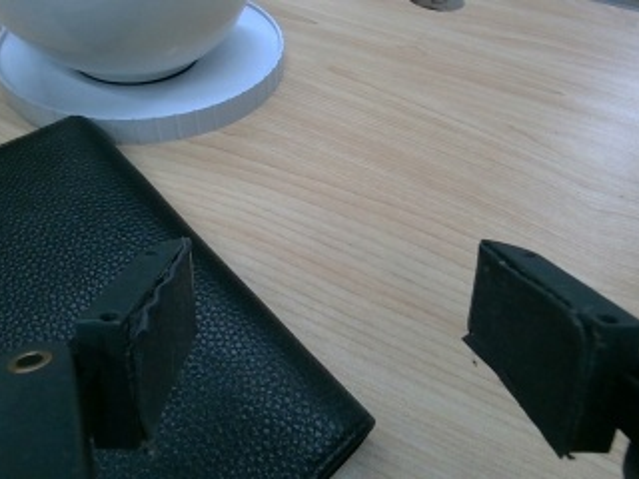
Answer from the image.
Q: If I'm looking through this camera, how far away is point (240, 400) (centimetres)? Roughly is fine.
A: 13
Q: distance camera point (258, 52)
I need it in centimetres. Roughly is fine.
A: 26
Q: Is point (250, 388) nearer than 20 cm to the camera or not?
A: yes
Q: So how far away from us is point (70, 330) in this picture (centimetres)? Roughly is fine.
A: 13
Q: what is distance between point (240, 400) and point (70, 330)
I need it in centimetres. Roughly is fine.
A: 6
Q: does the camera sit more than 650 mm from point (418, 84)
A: no
